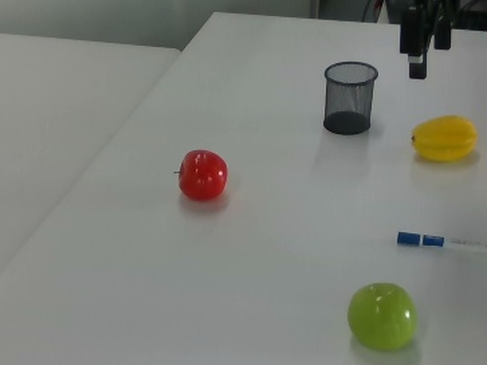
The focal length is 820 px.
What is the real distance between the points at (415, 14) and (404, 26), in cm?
2.1
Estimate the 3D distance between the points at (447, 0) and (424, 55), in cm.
7.7
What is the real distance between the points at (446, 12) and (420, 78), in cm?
10.0
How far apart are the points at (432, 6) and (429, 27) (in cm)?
2.6
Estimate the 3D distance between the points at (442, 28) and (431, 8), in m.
0.095
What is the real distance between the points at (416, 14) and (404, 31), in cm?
2.7
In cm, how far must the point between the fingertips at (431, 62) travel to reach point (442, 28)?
5.2
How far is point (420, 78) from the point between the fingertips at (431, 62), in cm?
5.6
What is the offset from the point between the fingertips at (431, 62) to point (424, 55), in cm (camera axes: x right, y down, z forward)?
-2.7, 0.3, -5.6
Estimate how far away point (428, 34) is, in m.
1.038
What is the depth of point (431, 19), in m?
1.041
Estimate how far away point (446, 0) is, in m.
1.052
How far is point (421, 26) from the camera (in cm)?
101.4
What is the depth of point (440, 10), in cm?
103.6
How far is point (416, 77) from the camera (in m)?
1.069
